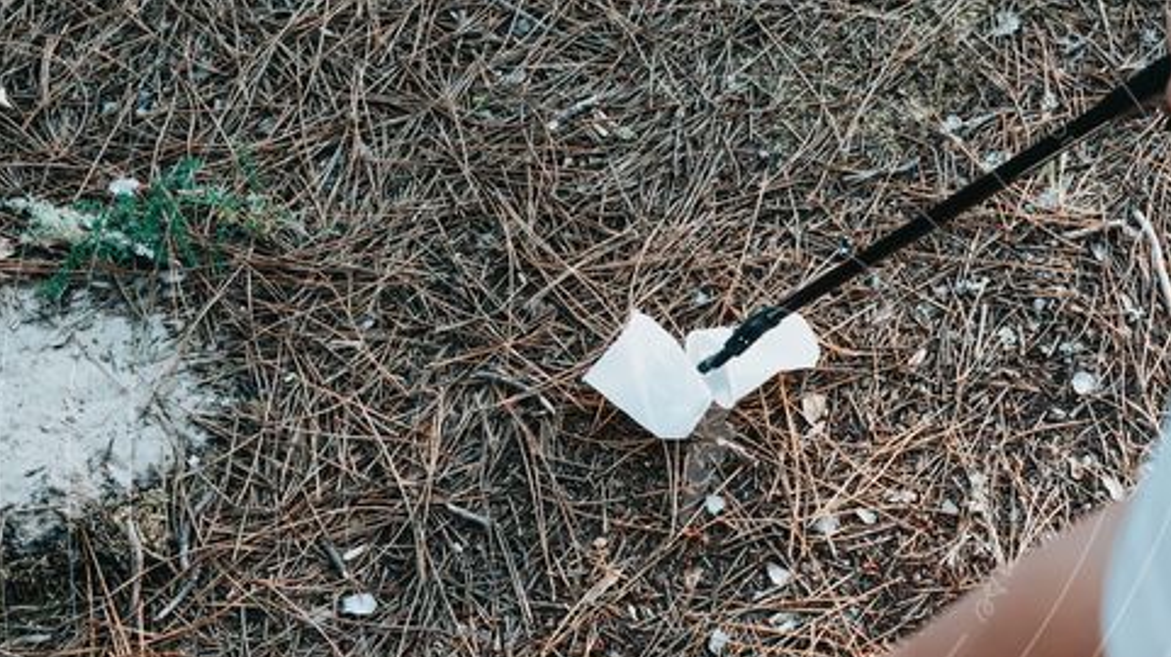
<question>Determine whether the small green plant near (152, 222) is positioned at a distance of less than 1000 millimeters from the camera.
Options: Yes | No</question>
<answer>No</answer>
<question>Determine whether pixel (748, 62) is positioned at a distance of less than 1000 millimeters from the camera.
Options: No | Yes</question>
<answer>No</answer>
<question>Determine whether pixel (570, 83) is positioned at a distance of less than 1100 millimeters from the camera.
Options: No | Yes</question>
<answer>No</answer>
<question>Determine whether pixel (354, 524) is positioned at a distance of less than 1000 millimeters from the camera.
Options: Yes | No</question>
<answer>No</answer>
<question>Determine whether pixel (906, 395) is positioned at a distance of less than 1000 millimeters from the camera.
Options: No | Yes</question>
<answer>No</answer>
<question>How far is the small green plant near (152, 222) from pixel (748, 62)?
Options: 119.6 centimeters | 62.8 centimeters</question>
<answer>62.8 centimeters</answer>
